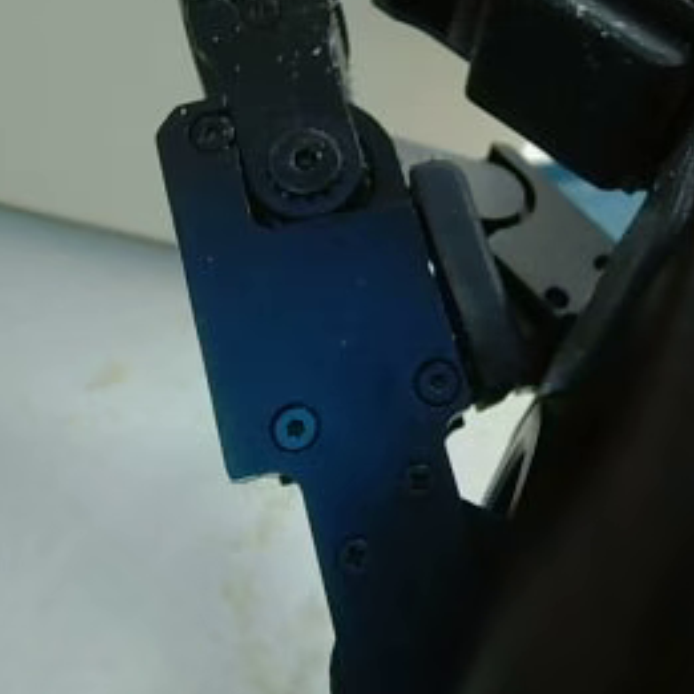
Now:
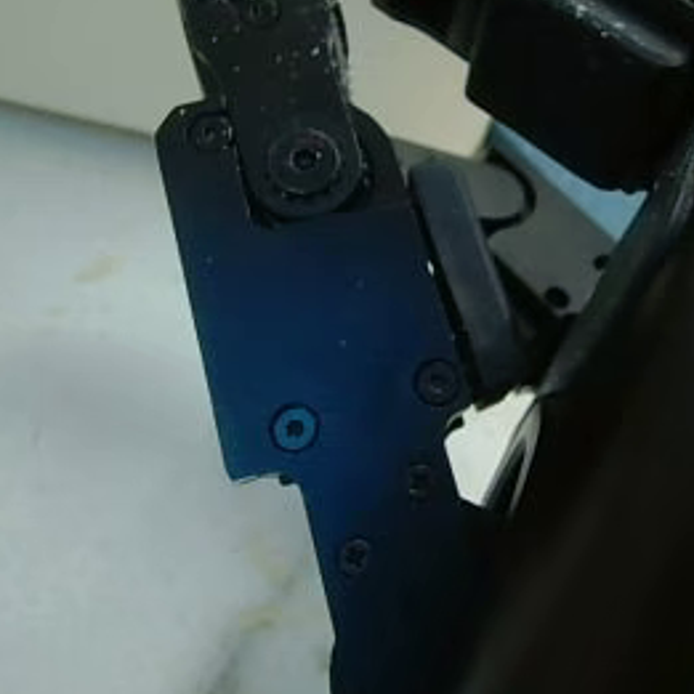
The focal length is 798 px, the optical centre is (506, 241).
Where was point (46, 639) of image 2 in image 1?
out of view
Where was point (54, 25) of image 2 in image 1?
[79, 141]
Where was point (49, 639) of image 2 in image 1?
out of view
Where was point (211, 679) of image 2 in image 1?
out of view
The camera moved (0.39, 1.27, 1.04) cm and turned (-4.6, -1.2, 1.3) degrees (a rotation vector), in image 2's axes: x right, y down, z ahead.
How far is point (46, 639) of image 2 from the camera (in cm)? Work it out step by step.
Same point in image 1: out of view, so can't triangulate
Depth ≈ 13.3 cm
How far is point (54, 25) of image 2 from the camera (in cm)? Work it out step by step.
Same point in image 1: (79, 141)
Lens distortion: small
Corrected for the turn = (79, 141) rotated by (4.6, 1.2, -1.3) degrees = (92, 86)
Shift in y = 86 - 25 = 61 px
Pixels from centre = 86 - 241 = -155 px
Depth = (focal length · move down - pixels from centre · move ahead) / shift = (798 · 1.27 - (-155) · 1.04) / 61 = (1013.46 - (-161.2)) / 61 = 1174.66 / 61 = 19.3 cm
